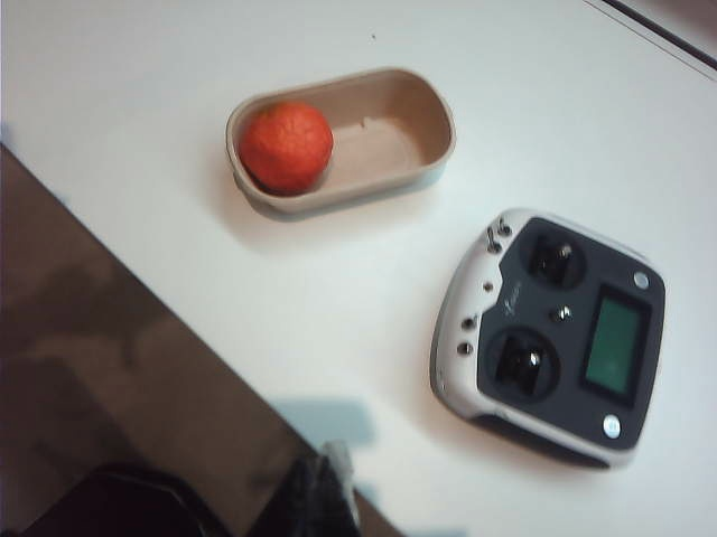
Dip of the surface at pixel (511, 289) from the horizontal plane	4 degrees
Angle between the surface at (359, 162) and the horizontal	0 degrees
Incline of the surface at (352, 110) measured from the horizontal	70 degrees
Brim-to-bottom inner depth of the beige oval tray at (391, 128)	0.05 meters
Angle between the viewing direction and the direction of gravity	22 degrees
